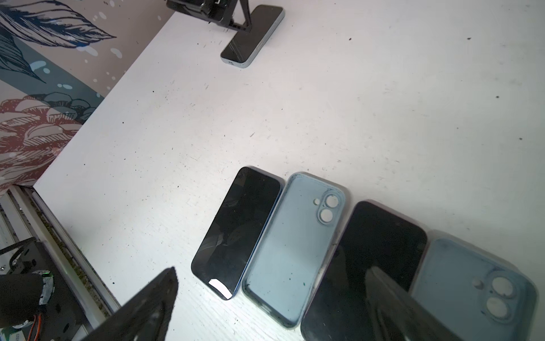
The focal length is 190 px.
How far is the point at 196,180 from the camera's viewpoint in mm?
302

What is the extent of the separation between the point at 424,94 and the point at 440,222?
0.156m

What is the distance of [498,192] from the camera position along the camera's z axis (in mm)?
193

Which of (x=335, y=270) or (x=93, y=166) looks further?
(x=93, y=166)

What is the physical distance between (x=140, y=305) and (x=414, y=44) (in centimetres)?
40.2

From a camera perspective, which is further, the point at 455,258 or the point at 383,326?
the point at 455,258

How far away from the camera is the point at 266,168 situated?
0.275 metres

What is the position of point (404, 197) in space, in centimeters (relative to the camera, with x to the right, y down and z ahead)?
(14.8, 3.2, 21.4)

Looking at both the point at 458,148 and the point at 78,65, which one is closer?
the point at 458,148

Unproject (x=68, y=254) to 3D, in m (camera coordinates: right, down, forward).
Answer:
(-0.343, 0.138, 0.323)

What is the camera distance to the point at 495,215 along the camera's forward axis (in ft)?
0.615

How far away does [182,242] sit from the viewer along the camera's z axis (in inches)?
10.63

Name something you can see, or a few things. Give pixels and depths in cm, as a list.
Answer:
- thin pale blue soft case [265, 41]: 38.0 cm
- empty pale blue case [291, 251]: 22.5 cm
- bare black phone [236, 233]: 24.5 cm

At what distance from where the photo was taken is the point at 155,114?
39.3 centimetres

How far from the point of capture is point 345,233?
21.0cm

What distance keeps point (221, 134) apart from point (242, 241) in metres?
0.169

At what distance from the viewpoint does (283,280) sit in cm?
21.6

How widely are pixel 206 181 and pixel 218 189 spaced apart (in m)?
0.027
